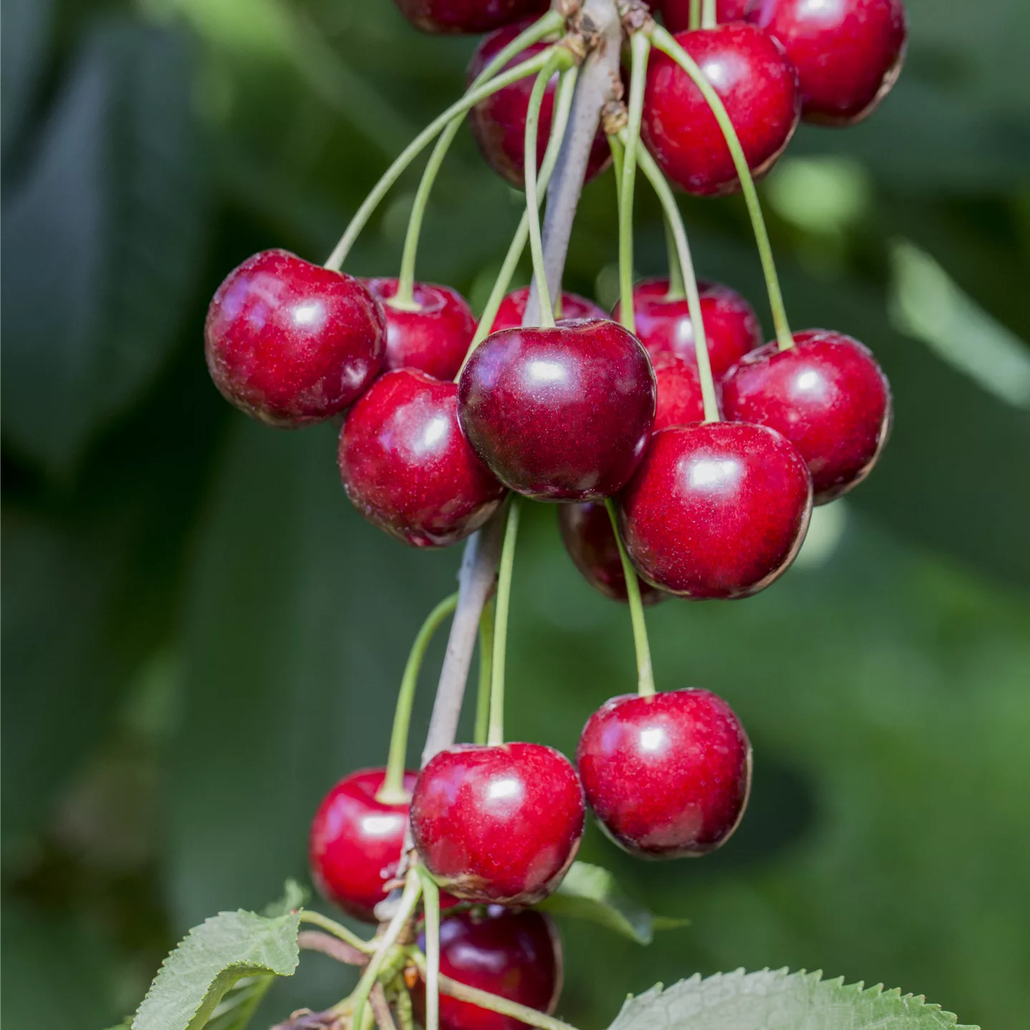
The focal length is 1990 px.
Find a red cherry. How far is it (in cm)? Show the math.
Position in the image: (717, 509)
Edges: (629, 550), (805, 468)
Span in the image = sqrt((805 - 629)^2 + (550 - 468)^2) = 194 px
Real span ≈ 2.4 cm
Depth = focal length * real span / span in the image = 1990 * 2.4 / 194 = 24.6 cm
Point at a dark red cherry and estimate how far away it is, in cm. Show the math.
Position in the image: (559, 408)
Edges: (458, 406), (652, 410)
Span in the image = sqrt((652 - 458)^2 + (410 - 406)^2) = 194 px
Real span ≈ 2.2 cm
Depth = focal length * real span / span in the image = 1990 * 2.2 / 194 = 22.6 cm
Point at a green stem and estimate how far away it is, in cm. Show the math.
Position in the image: (741, 173)
Edges: (660, 28), (793, 343)
Span in the image = sqrt((793 - 660)^2 + (343 - 28)^2) = 342 px
Real span ≈ 4.4 cm
Depth = focal length * real span / span in the image = 1990 * 4.4 / 342 = 25.6 cm
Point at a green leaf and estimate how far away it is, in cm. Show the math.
Position in the image: (605, 905)
Edges: (561, 886), (685, 925)
Span in the image = sqrt((685 - 561)^2 + (925 - 886)^2) = 130 px
Real span ≈ 1.9 cm
Depth = focal length * real span / span in the image = 1990 * 1.9 / 130 = 29.1 cm
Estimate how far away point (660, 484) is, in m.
0.24
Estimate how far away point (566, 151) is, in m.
0.26
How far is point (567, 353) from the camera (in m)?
0.23
